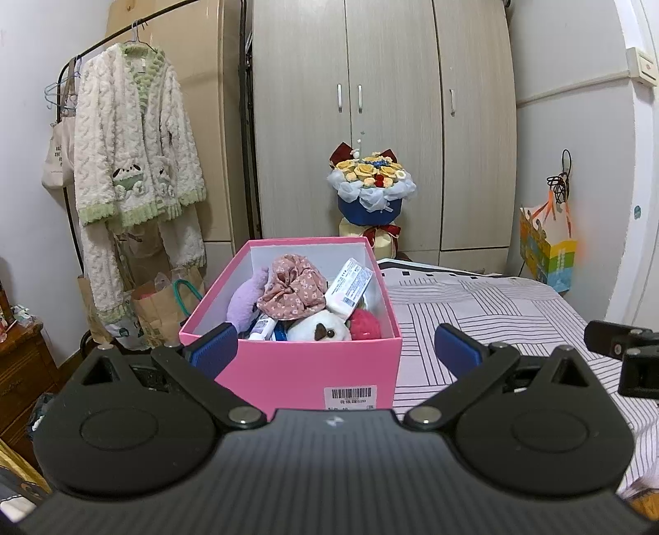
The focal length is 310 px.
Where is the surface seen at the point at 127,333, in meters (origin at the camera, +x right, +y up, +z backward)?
(-0.883, -0.345, -1.081)

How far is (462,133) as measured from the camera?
1.050 metres

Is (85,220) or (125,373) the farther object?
(85,220)

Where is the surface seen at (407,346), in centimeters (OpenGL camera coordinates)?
(10.6, -13.1, -41.2)

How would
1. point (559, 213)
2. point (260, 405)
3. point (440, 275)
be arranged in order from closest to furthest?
point (260, 405) < point (440, 275) < point (559, 213)

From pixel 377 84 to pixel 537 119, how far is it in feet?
2.117

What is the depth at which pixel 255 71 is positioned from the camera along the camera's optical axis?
97.0 centimetres

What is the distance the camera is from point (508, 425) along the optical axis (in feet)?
0.162

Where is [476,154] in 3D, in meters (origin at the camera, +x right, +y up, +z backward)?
(0.569, 0.395, -1.076)

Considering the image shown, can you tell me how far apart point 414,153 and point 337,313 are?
2.914 feet

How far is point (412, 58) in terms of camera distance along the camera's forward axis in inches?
37.65

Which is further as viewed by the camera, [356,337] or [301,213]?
[301,213]

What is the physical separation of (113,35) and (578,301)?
192.9 cm

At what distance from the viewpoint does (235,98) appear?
1.207 metres

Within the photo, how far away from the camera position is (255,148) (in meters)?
1.077

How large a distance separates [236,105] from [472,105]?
1.006 metres

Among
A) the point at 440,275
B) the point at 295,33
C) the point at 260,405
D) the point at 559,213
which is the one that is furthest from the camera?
the point at 295,33

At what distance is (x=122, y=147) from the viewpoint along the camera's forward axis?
0.766 m

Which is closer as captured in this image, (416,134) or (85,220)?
(85,220)

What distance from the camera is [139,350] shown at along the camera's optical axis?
112.6cm

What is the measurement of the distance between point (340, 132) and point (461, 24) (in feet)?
2.291

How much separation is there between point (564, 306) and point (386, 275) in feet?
1.268

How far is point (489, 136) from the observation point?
1049 mm
